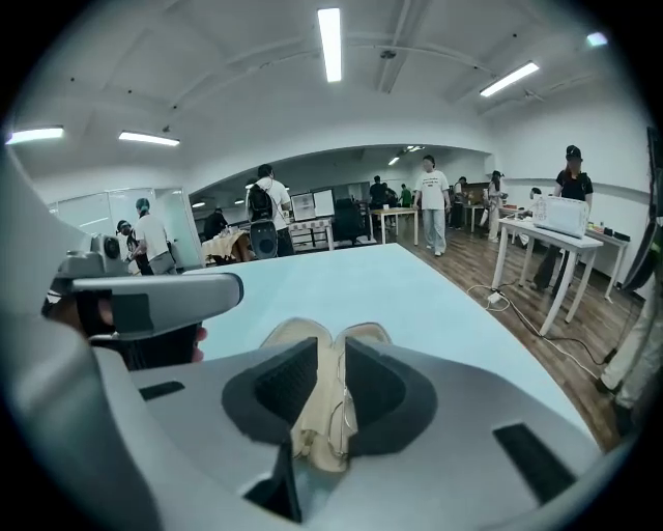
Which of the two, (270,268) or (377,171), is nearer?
(270,268)

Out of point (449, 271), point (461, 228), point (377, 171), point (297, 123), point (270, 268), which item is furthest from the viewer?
point (377, 171)

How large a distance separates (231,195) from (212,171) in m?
1.44

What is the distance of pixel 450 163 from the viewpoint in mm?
3629

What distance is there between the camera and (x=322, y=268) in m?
0.52

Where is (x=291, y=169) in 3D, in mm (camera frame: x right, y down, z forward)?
(-1200, -2838, 4244)

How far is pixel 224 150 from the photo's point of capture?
8.982ft

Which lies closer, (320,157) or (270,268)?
(270,268)

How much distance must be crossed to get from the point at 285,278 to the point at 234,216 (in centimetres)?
538.3

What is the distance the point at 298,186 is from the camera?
4463 mm

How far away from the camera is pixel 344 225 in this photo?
8.982 ft

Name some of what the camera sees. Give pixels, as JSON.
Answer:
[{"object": "case", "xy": [294, 335]}, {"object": "wire glasses", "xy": [339, 410]}]

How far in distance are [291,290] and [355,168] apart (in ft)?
16.64

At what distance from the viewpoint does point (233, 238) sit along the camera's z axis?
8.598 ft

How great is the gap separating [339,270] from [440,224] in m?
2.55

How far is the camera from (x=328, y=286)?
1.288 ft

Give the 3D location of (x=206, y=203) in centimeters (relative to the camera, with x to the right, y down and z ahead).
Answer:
(-436.8, -209.2, 443.9)

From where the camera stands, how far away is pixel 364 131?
2.54 metres
